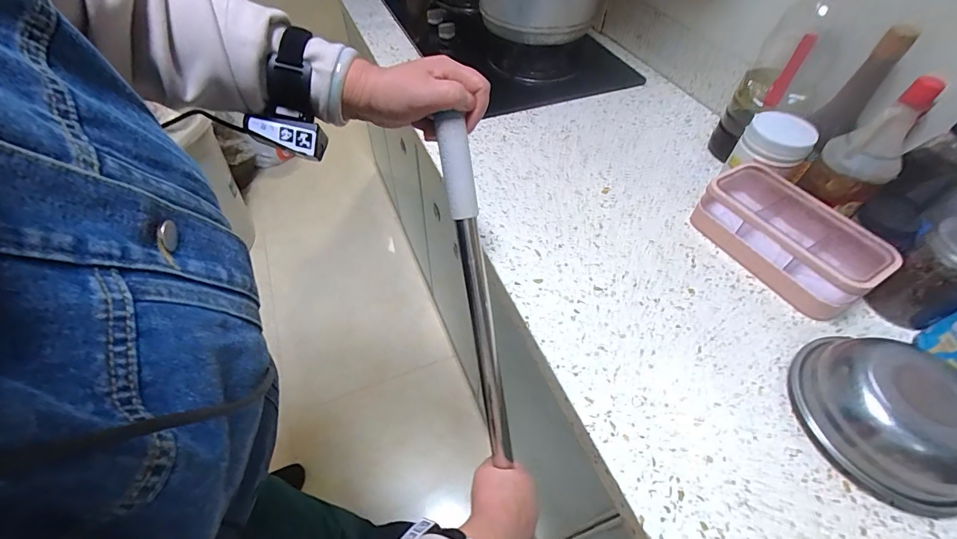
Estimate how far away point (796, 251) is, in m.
0.52
